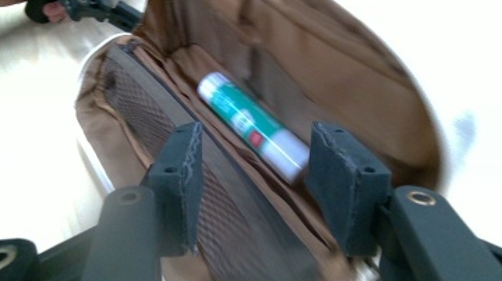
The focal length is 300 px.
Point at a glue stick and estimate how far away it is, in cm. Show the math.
Location: (274, 142)
Edge pixels: (242, 137), (266, 112)
Apparent size = sqrt((266 - 242)^2 + (137 - 112)^2) = 35 px
True size ≈ 2.2 cm
Distance = focal length * true size / apparent size = 300 * 2.2 / 35 = 18.9 cm
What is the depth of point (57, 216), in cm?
20.0
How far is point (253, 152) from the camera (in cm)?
19.2
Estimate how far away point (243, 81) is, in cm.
20.9
